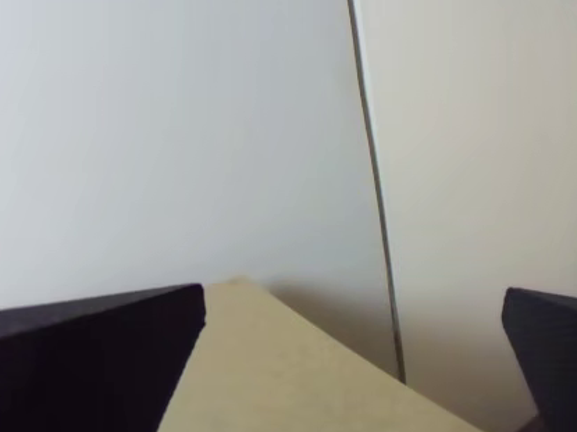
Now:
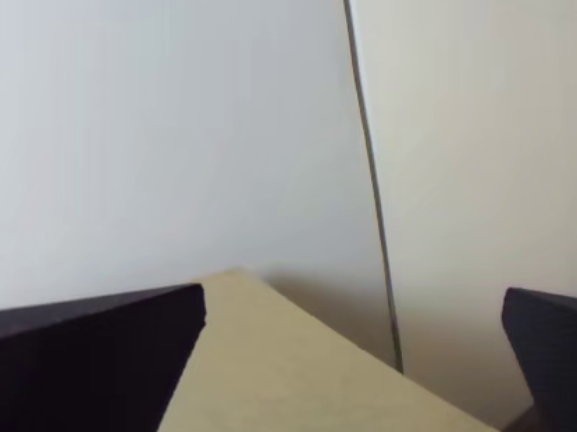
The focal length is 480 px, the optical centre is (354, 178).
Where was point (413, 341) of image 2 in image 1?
[416, 350]
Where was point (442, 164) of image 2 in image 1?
[446, 173]
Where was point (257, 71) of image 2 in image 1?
[262, 79]
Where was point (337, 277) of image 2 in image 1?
[339, 285]
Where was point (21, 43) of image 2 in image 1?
[26, 47]
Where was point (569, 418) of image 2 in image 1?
on the gripper
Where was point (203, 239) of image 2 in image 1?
[206, 246]
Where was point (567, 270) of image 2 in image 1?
[570, 279]
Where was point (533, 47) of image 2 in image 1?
[537, 57]
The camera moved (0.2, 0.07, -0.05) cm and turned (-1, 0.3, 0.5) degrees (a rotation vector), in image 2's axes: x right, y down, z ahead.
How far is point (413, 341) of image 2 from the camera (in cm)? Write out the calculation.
In image 1: (416, 350)
Lens distortion: too large to triangulate
Depth ≈ 85.5 cm
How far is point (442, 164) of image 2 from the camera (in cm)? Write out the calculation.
In image 1: (446, 173)
Lens distortion: small
With the camera's turn undone = (446, 173) rotated by (1, -0.3, -0.5) degrees = (443, 164)
Parallax in x = 443 - 442 = 1 px, too small to triangulate
Depth ≈ 84.4 cm
